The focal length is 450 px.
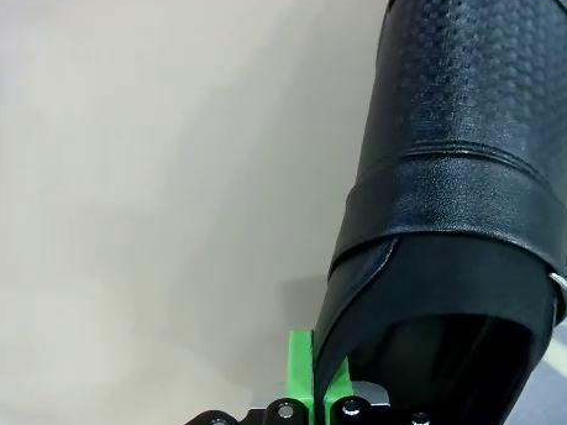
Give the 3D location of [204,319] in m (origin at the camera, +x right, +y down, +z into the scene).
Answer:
(-0.040, 0.053, 0.216)

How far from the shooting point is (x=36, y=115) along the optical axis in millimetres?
199

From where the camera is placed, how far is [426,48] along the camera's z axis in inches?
4.78

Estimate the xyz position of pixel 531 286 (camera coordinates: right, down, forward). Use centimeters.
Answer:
(5.7, 1.7, 9.1)

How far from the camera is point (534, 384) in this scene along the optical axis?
115.6 centimetres

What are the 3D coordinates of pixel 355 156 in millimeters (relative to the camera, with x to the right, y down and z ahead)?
(30, -24, 186)

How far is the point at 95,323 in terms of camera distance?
0.744 feet

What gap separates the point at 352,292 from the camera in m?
0.11

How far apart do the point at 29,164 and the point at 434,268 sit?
0.667ft

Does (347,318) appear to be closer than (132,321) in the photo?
Yes

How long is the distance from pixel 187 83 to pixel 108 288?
111mm

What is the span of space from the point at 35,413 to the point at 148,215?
0.18m

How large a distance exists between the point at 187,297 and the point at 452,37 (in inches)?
6.47

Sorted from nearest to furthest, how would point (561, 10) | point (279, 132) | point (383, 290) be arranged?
point (383, 290) → point (561, 10) → point (279, 132)

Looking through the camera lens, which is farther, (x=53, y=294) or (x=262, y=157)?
(x=53, y=294)

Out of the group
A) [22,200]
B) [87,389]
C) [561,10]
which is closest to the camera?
[561,10]

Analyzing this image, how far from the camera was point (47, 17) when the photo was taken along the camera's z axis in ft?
0.61

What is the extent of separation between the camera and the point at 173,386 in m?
0.23

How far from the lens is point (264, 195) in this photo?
19.6 cm

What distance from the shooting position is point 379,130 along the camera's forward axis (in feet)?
0.41

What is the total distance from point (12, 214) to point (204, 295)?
11.7 cm

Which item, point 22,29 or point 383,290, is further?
point 22,29

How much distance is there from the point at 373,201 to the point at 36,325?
0.722ft
